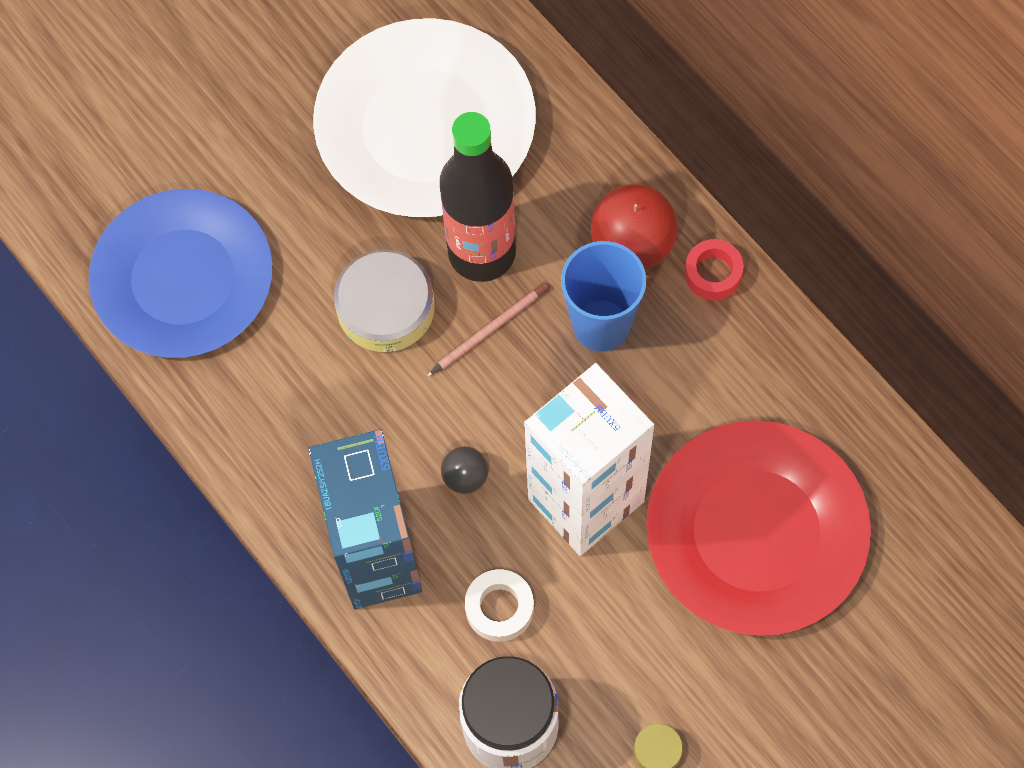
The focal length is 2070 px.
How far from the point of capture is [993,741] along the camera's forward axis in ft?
5.459

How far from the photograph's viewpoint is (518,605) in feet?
5.550

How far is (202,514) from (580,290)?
0.837 m

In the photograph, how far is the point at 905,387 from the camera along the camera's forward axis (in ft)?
7.133

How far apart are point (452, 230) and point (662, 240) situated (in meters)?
0.180

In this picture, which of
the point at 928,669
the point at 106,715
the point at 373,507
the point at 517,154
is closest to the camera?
the point at 373,507

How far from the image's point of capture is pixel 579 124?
1.864 meters

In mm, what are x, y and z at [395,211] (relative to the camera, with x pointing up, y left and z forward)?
(151, 102, 1814)

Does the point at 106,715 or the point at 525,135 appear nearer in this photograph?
the point at 525,135

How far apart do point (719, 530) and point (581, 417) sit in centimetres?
23.0

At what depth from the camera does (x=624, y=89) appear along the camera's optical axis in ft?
7.561

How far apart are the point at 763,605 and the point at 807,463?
128 mm

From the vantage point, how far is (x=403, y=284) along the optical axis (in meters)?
1.775

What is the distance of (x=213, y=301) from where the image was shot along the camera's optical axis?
1807mm

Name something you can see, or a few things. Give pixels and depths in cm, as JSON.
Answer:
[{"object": "pen", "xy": [490, 328], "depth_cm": 178.9}, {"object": "cup", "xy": [603, 292], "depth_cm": 178.7}]

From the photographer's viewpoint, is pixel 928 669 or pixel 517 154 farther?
pixel 517 154

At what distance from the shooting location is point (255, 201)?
1.845m

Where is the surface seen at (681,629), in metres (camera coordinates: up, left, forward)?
(-0.201, -0.139, 1.701)
